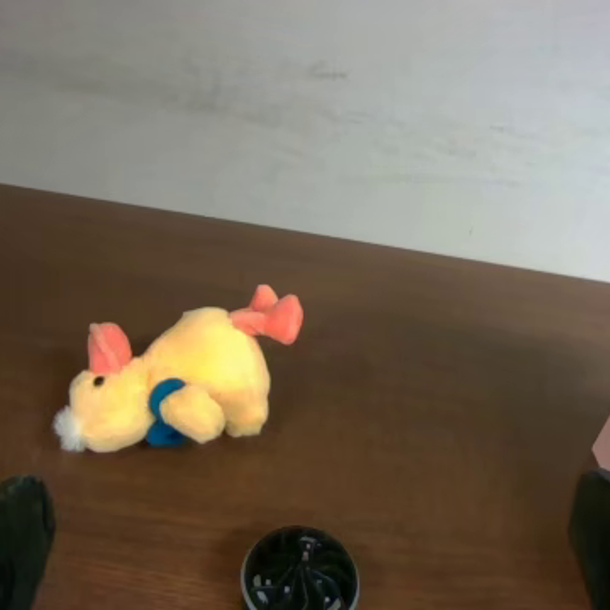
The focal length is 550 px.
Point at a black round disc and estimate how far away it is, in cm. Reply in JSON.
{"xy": [300, 573], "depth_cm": 23.7}
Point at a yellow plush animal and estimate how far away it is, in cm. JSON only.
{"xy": [178, 388], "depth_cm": 30.3}
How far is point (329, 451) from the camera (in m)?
0.337
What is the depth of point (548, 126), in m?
0.543
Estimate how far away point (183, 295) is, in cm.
46.7
